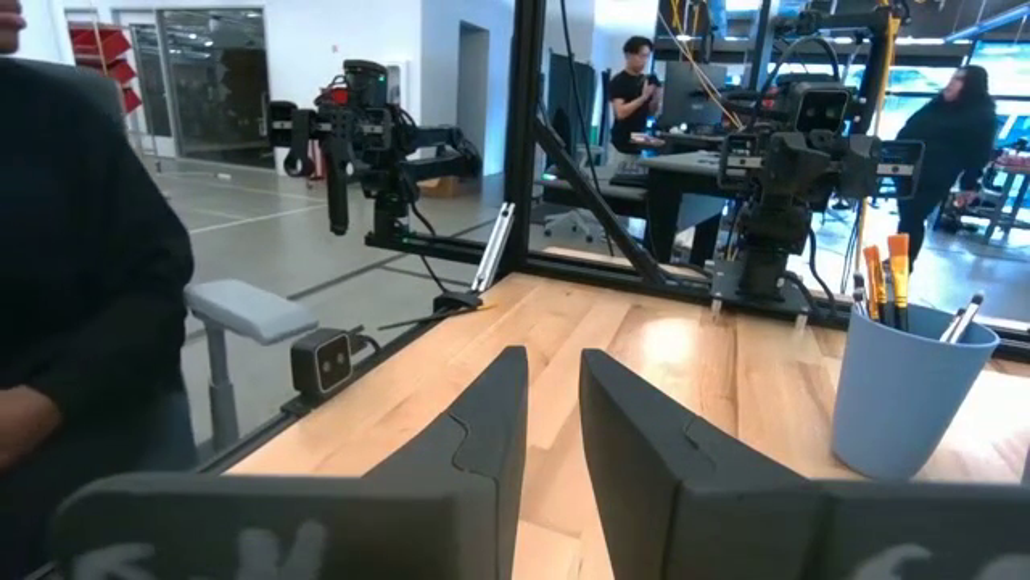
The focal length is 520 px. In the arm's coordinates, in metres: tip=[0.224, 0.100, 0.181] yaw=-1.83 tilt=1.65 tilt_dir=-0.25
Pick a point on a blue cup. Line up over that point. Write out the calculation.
Blue cup: at (910, 372)
Spot straight below the gripper: below the image
Offset right in the image ≈ 0.269 m
Offset up in the image ≈ 0.227 m
Image right, in the arm's axes = (cos(yaw), sin(yaw)) = (cos(-1.83), sin(-1.83)) = (-0.256, -0.967)
Image up, in the arm's axes = (-sin(yaw), cos(yaw)) = (0.967, -0.256)
Move = offset right * image right + offset up * image up = 0.269 * (-0.256, -0.967) + 0.227 * (0.967, -0.256) = (0.151, -0.318) m
Target = tip + move = (0.224, 0.100) + (0.151, -0.318) = (0.375, -0.218) m
Distance to move = sqrt(0.151^2 + (-0.318)^2) = 0.352 m
Lined up already (within 0.02 m)? 0.352 >= 0.02, so no
